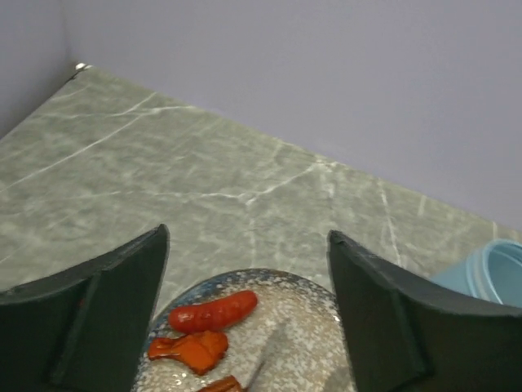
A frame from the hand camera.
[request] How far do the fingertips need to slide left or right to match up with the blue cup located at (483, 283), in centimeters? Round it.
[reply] Right by 21 centimeters
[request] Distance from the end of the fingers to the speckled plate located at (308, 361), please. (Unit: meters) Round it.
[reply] Roughly 0.25 meters
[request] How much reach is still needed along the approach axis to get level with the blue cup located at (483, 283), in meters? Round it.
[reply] Roughly 0.04 meters
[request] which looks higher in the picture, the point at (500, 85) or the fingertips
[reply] The point at (500, 85)
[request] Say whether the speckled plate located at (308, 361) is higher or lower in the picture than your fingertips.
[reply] Lower
